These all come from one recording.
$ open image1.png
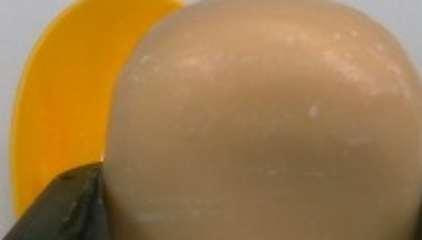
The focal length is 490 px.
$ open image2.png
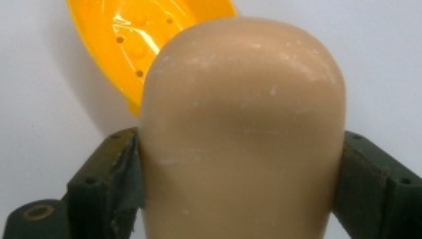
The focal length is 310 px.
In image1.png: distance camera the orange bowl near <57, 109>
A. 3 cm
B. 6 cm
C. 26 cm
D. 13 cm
D
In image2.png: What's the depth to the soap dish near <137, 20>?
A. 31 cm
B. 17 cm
B
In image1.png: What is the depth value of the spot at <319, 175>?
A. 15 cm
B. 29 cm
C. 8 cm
C
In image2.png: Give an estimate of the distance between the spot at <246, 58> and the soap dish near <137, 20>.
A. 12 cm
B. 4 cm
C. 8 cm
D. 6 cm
A
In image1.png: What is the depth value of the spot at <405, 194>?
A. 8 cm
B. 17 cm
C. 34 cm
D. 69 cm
A
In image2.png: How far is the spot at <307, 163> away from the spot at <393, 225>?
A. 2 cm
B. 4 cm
A
